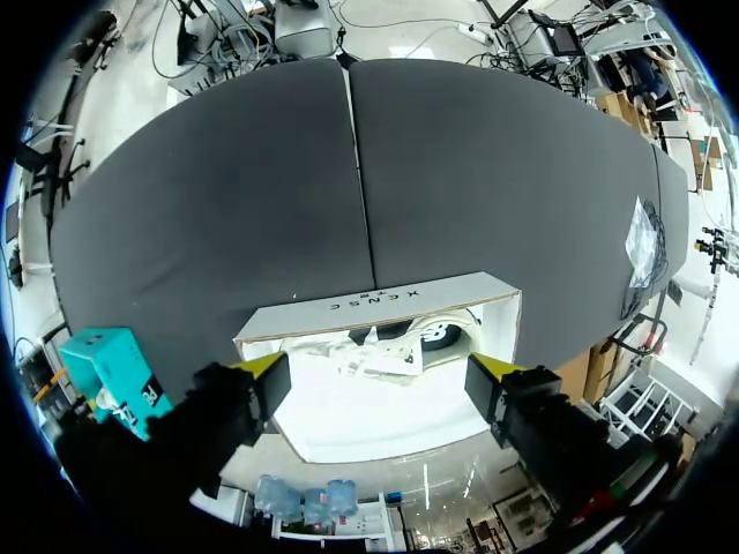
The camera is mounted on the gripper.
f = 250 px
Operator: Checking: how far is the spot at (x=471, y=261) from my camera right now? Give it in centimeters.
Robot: ~37.2 cm
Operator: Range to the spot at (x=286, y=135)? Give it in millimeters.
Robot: ~296 mm
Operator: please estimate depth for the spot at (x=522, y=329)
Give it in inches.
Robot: ~16.6 in
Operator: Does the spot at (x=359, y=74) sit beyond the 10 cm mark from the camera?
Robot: yes
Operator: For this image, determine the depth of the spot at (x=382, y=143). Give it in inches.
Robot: ~12.4 in
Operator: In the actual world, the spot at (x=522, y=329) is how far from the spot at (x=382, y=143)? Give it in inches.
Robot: ~17.0 in
